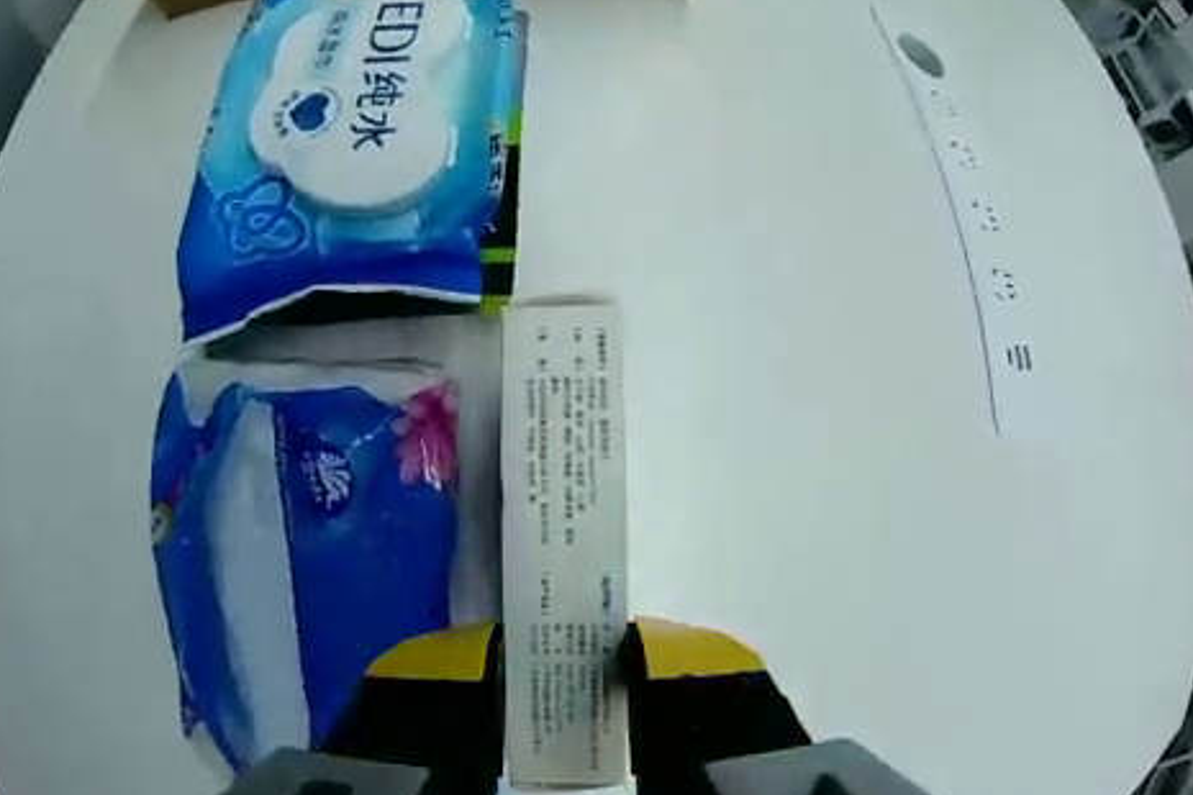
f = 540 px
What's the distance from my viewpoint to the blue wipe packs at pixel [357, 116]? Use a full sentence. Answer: In this image, the depth of the blue wipe packs at pixel [357, 116] is roughly 152 millimeters.
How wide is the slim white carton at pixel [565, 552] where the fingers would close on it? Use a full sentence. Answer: The breadth of the slim white carton at pixel [565, 552] is about 28 millimeters.
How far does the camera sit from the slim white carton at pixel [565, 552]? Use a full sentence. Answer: The z-distance from the camera to the slim white carton at pixel [565, 552] is 115 millimeters.
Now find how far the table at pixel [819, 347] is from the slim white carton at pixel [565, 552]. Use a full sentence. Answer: As the crow flies, the slim white carton at pixel [565, 552] to the table at pixel [819, 347] is 143 millimeters.
